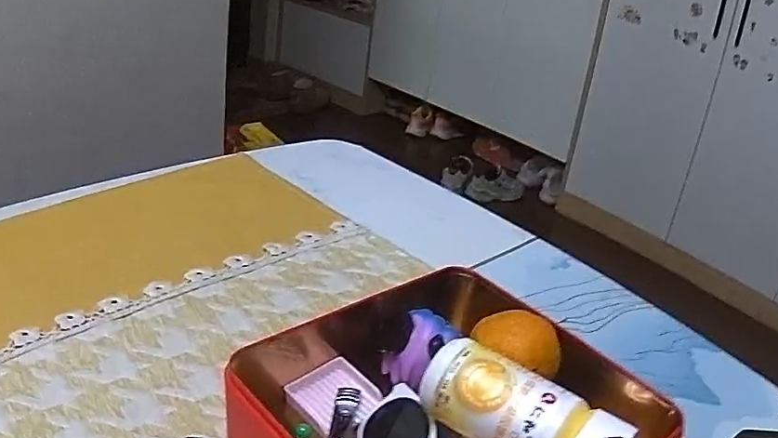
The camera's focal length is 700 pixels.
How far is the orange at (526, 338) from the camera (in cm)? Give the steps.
Real size ~ 5.0 cm
Edge pixels: (484, 317), (562, 356)
Size in the image = sqrt((562 - 484)**2 + (356 - 317)**2) = 87 px
Depth = focal length * real size / size in the image = 700 * 5.0 / 87 = 40.2 cm
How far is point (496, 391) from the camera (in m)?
0.34
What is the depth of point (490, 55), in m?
2.38
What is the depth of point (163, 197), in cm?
60.1
